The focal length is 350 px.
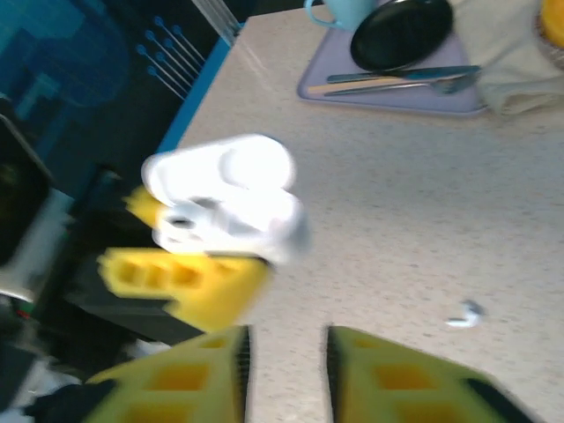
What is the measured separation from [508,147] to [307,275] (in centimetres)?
27.7

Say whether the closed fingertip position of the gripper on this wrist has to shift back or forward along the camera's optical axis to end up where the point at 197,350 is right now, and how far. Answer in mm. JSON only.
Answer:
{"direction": "back", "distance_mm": 18}

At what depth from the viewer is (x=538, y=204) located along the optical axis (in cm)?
34.9

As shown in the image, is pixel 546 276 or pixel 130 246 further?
pixel 546 276

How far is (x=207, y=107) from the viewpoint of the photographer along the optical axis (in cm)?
71.9

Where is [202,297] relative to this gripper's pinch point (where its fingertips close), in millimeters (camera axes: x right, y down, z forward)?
(-31, -5, 31)

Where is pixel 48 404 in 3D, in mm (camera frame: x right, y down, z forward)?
(-257, 208, 374)

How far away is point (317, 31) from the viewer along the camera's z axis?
2.106 ft

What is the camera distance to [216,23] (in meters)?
0.80

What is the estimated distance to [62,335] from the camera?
0.14m

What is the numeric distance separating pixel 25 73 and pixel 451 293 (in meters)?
0.70

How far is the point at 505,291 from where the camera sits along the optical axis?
1.093ft

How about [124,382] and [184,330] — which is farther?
[184,330]

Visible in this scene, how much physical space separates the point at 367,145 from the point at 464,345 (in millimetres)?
276

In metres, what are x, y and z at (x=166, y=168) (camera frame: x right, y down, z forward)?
(-0.046, -0.018, 0.135)

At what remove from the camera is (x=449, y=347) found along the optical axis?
337mm

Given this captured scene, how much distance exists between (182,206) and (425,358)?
0.313ft

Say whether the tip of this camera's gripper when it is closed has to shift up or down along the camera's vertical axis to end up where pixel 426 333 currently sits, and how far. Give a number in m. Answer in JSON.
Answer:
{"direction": "down", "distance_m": 0.087}

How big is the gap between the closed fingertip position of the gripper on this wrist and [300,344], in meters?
0.34

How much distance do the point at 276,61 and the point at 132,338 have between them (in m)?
0.62

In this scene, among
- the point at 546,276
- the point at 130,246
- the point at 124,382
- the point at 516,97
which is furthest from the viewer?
the point at 516,97

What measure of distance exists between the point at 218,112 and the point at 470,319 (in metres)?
0.56

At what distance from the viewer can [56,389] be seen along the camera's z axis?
1.335ft

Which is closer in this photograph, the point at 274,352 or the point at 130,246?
the point at 130,246

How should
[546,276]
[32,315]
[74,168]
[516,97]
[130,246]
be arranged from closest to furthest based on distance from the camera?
[32,315] → [130,246] → [546,276] → [516,97] → [74,168]

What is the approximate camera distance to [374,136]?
1.587ft

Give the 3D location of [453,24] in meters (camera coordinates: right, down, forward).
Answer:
(0.237, -0.265, 0.474)
